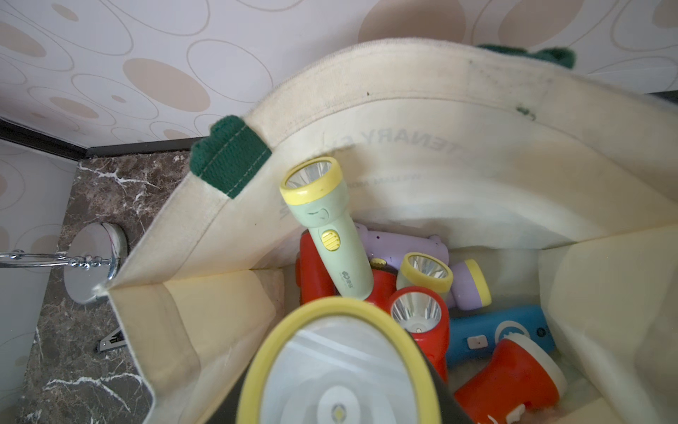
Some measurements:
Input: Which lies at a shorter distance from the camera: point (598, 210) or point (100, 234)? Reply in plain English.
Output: Comparing point (598, 210) with point (100, 234), the nearer to the camera is point (598, 210).
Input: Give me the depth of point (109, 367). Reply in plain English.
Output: From where the picture was taken, point (109, 367) is about 41.1 centimeters away.
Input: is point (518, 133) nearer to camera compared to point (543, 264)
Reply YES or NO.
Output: YES
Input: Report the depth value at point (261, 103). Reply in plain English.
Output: The distance from the camera to point (261, 103) is 12.8 centimeters.
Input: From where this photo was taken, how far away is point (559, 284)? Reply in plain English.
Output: Along the camera's viewing axis, point (559, 284) is 19.6 centimeters out.
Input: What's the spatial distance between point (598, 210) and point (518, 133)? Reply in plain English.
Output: The estimated distance from point (518, 133) to point (598, 210) is 6.9 centimeters.
